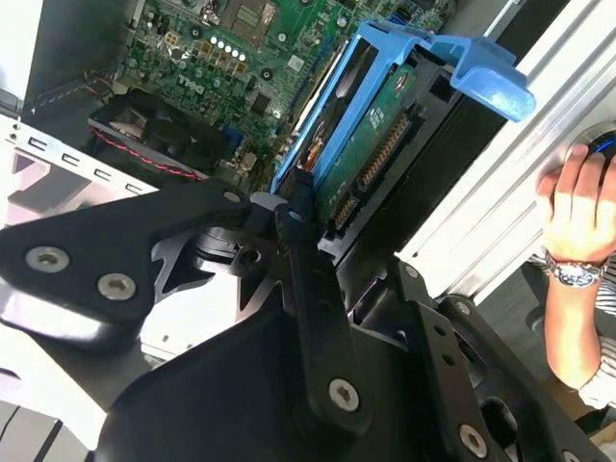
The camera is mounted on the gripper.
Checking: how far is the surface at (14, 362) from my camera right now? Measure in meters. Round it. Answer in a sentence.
Measured from the camera, the surface at (14, 362) is 0.07 meters away.
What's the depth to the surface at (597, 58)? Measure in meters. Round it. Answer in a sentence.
The distance between the lens and the surface at (597, 58) is 0.38 meters.
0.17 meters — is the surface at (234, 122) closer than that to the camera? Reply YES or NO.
NO
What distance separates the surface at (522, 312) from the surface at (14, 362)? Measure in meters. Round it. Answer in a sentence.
The direct distance between the surface at (522, 312) and the surface at (14, 362) works out to 2.08 meters.
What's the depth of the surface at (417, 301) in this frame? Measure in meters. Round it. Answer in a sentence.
The camera is separated from the surface at (417, 301) by 0.11 meters.
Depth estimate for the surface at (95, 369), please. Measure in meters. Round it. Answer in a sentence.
Looking through the camera, the surface at (95, 369) is about 0.06 meters away.
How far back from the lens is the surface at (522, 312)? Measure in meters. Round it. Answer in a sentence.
The distance between the lens and the surface at (522, 312) is 1.80 meters.
